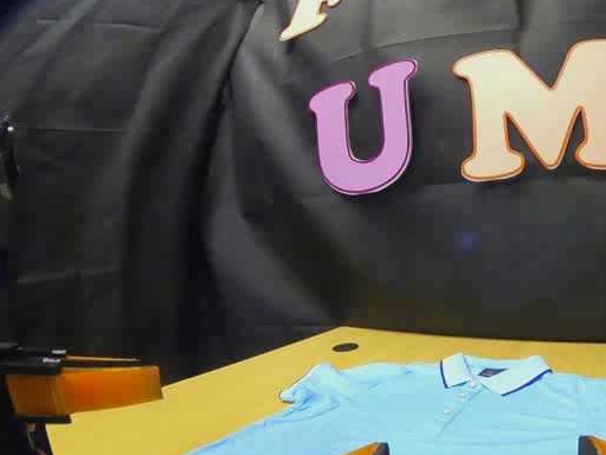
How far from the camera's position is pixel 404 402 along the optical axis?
0.425 m

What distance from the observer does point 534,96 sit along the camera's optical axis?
561 millimetres

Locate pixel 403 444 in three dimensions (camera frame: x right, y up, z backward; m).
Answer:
(0.082, -0.253, -0.324)

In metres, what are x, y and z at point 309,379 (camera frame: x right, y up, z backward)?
(-0.006, -0.260, -0.551)

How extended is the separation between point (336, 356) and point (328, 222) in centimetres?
33.6

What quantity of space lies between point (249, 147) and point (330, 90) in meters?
0.289

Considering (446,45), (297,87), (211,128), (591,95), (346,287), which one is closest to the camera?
(591,95)

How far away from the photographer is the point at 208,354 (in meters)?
1.012

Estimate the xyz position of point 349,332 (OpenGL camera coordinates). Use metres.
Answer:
(0.099, -0.268, -0.833)

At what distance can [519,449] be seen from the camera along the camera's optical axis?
0.254 m

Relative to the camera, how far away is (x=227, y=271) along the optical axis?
1.039 m

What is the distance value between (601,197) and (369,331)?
0.581 metres

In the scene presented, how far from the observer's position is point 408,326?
2.483 ft

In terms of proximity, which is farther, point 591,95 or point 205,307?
point 205,307

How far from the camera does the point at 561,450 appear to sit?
0.224 m

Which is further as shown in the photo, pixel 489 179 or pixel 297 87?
pixel 297 87

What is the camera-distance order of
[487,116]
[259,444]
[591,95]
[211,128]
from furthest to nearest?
1. [211,128]
2. [487,116]
3. [591,95]
4. [259,444]

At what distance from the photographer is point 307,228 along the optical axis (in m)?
0.897

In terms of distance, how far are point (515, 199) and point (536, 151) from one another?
0.358 feet

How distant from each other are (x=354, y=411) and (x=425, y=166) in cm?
52.2

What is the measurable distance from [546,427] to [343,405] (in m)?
0.262

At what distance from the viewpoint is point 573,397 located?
31.4 centimetres

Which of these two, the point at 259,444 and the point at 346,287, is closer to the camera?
the point at 259,444
